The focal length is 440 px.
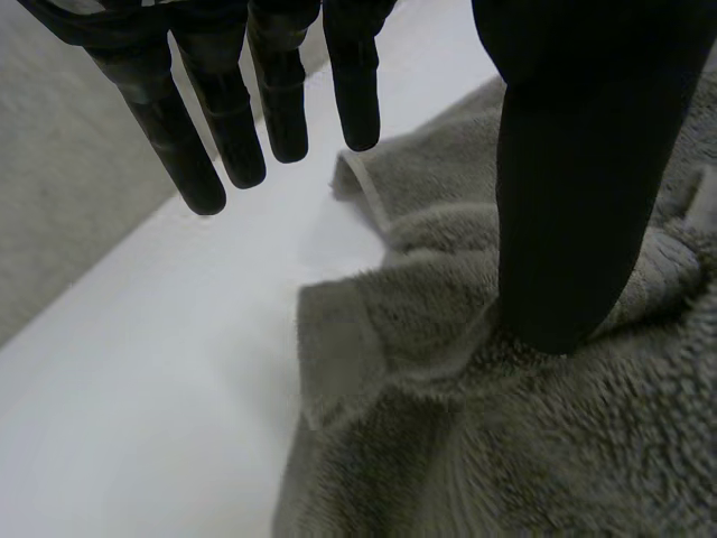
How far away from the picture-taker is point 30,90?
498mm

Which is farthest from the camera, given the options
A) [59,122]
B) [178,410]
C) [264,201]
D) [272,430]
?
[59,122]

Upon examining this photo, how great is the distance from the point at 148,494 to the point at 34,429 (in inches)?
7.40

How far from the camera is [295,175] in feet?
1.490

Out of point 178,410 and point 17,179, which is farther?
point 17,179

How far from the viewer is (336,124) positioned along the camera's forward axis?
0.494 meters

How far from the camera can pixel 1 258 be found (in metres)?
0.518

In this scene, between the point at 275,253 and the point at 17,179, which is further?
the point at 17,179

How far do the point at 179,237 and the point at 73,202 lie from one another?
173 millimetres

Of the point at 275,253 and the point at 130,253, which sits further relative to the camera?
the point at 130,253

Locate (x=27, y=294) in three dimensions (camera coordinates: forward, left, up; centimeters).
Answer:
(54.2, 41.4, -2.7)

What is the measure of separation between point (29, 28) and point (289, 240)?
0.411 m

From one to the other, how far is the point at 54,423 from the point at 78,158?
340 millimetres

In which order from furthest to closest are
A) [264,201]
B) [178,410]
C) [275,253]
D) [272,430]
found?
1. [264,201]
2. [275,253]
3. [178,410]
4. [272,430]

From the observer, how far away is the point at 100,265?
56.8 cm

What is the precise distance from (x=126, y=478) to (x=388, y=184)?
0.248 meters

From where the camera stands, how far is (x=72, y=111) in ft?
1.728

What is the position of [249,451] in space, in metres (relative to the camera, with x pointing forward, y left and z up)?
(0.236, 0.059, -0.096)

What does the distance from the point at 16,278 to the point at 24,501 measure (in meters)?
0.332

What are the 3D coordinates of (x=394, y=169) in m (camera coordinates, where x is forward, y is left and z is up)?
(0.294, -0.024, 0.069)

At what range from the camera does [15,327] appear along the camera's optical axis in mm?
542

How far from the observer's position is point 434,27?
1.858ft

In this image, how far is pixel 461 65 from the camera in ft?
1.441
